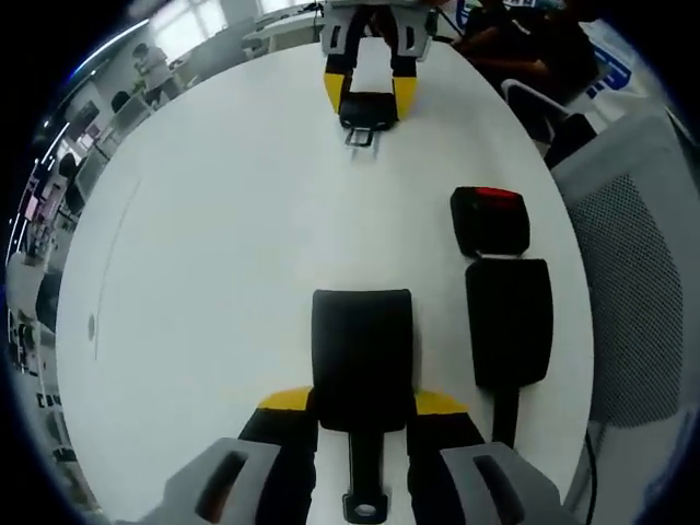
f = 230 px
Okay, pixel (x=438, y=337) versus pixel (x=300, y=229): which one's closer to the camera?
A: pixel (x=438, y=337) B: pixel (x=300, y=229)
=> A
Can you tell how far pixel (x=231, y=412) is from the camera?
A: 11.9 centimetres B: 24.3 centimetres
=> A
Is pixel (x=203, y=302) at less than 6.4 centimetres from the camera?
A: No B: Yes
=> A
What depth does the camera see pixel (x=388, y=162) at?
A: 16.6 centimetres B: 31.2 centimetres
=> A
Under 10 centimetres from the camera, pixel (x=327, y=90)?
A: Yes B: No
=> B
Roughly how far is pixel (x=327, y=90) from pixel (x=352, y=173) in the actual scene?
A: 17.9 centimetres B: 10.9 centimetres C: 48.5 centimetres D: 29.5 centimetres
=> B
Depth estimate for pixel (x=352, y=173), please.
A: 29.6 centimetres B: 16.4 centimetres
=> B
